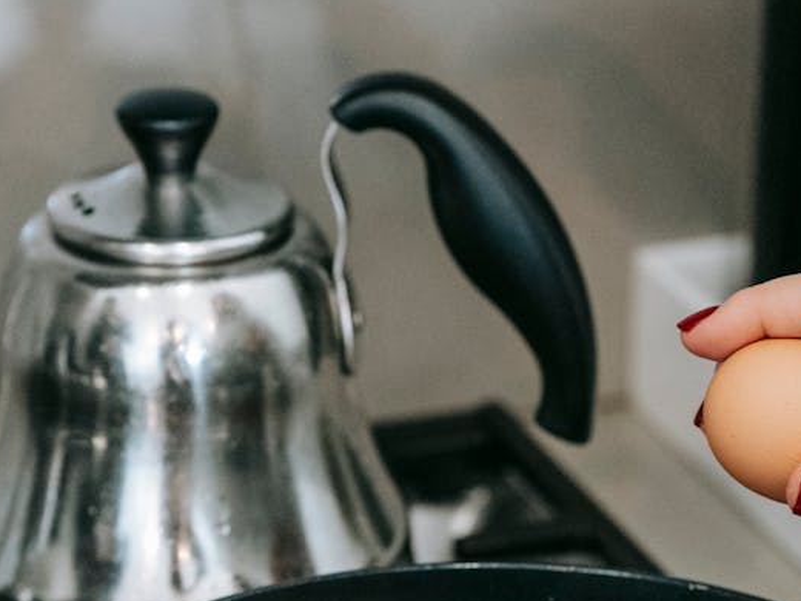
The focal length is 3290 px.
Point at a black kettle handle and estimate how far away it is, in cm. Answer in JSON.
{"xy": [493, 230], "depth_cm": 105.4}
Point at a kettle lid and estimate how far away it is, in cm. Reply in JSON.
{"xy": [168, 193], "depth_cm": 104.6}
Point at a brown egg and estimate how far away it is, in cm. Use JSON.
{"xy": [794, 409], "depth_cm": 93.0}
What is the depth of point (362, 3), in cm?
120.1
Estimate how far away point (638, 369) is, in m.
1.298
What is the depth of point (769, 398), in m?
0.935
